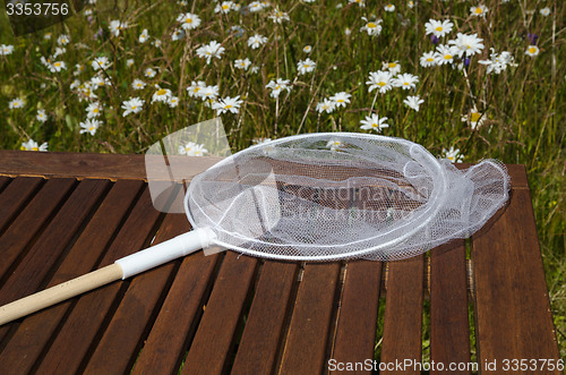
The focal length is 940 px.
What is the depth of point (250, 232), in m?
1.026
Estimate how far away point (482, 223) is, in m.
1.027
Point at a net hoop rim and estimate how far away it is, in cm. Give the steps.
Position in the image: (351, 254)
Endpoints: (190, 222), (444, 195)
Size in the image = √((444 - 190)² + (222 - 195)²) = 255 px
Physical size ≈ 28.0 cm
Distance = focal length × physical size / size in the image = 940 × 28.0 / 255 = 103.2 cm
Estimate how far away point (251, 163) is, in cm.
111.6
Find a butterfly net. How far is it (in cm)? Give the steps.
Position in the image: (343, 198)
Endpoints: (185, 201), (506, 196)
Size in the image = √((506 - 185)² + (201 - 196)²) = 321 px
Physical size ≈ 36.5 cm
Distance = focal length × physical size / size in the image = 940 × 36.5 / 321 = 106.9 cm
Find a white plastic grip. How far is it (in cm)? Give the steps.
Position in the image: (165, 252)
Endpoints: (122, 269), (213, 232)
Size in the image = √((213 - 122)² + (269 - 232)²) = 98 px
Physical size ≈ 10.5 cm
Distance = focal length × physical size / size in the image = 940 × 10.5 / 98 = 100.7 cm
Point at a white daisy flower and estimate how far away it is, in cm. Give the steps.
Position in the image: (468, 44)
Endpoints: (448, 43), (482, 45)
Size in the image = √((482 - 448)² + (45 - 43)²) = 34 px
Physical size ≈ 5.0 cm
Distance = focal length × physical size / size in the image = 940 × 5.0 / 34 = 138.2 cm
